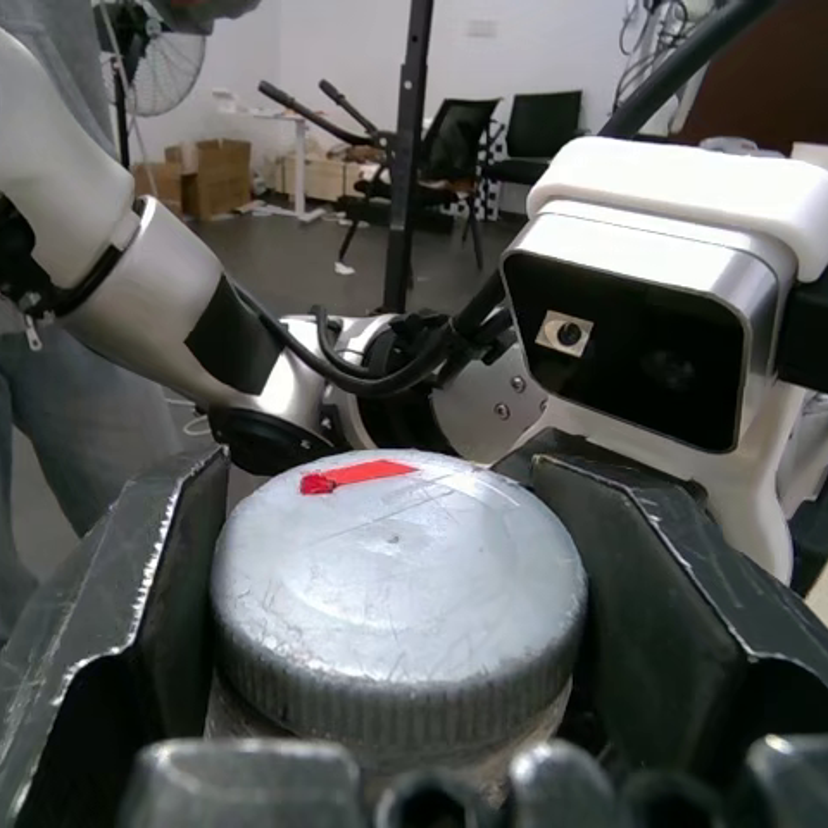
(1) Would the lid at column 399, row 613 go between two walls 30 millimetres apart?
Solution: no
